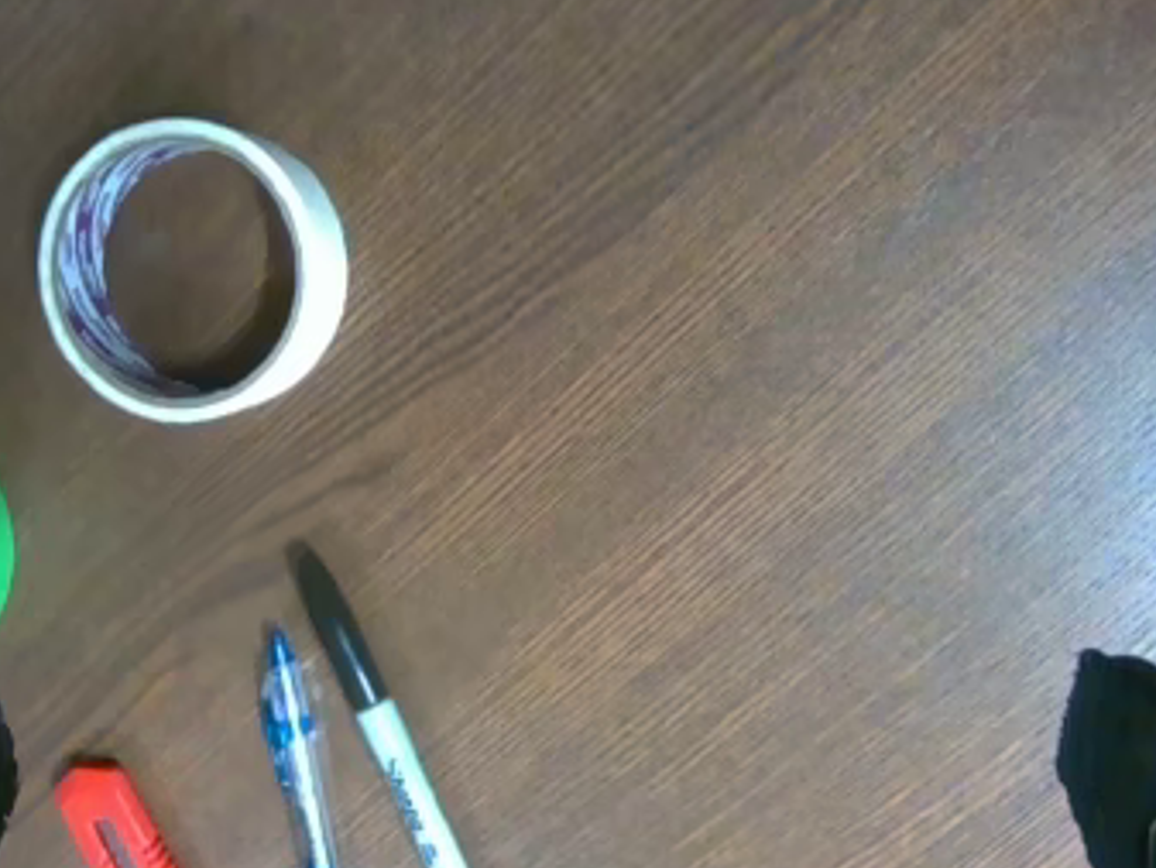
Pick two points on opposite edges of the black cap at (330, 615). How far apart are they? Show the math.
Actual size ≈ 5.5 cm
Endpoints: (296, 542), (371, 704)
Size in pixels = √((371 - 296)² + (704 - 542)²) = 179 px
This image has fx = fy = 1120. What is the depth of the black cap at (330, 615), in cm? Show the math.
Depth = focal length · actual size / size in pixels = 1120 · 5.5 / 179 = 34.4 cm
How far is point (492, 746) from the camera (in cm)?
34.6
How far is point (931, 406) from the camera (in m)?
0.32
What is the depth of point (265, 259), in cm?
35.1
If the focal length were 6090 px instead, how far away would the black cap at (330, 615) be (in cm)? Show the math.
Depth = focal length · actual size / size in pixels = 6090 · 5.5 / 179 = 187.1 cm
